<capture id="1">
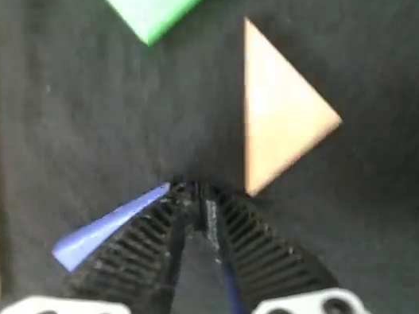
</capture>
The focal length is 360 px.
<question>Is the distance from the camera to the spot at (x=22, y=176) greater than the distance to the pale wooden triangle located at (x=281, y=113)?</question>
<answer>yes</answer>
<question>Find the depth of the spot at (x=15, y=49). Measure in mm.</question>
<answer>102mm</answer>
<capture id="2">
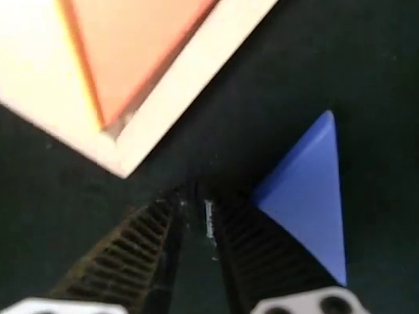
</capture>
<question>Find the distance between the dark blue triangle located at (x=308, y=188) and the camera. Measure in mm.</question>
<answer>111mm</answer>
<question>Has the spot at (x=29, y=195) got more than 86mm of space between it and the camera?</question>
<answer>yes</answer>
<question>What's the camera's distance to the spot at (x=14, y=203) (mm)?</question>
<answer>130mm</answer>
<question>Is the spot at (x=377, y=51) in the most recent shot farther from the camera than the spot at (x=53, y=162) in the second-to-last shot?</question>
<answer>no</answer>
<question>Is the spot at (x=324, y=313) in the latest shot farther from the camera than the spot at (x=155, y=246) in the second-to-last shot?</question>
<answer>no</answer>
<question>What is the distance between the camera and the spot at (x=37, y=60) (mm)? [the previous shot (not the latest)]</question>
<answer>103mm</answer>
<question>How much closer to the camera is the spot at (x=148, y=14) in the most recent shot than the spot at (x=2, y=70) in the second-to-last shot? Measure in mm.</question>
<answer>21mm</answer>
